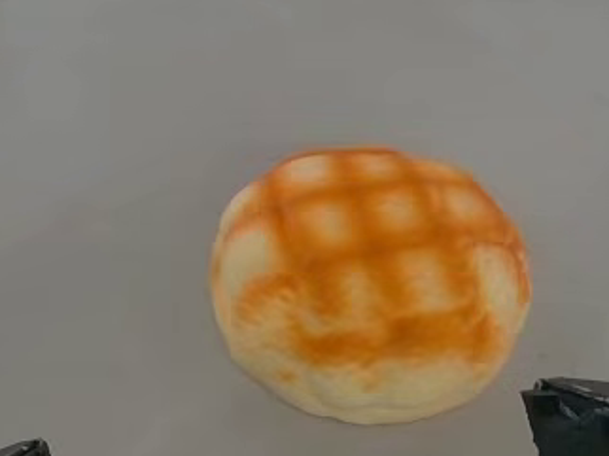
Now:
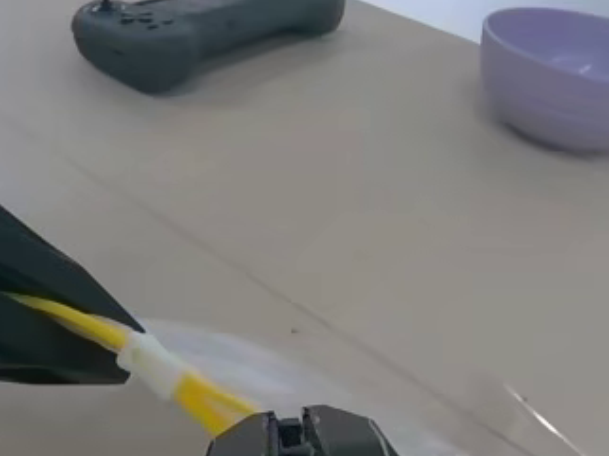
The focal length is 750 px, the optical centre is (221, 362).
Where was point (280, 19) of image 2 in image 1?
out of view
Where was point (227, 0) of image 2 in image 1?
out of view
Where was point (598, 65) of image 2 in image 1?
out of view
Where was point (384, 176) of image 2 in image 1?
out of view
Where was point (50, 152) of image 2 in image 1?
out of view
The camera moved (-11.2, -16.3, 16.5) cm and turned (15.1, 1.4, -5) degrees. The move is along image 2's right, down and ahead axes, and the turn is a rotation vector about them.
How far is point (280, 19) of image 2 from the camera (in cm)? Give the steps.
Same point in image 1: out of view, so can't triangulate
Depth ≈ 49.4 cm
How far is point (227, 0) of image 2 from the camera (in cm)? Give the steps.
Same point in image 1: out of view, so can't triangulate
Depth ≈ 45.9 cm
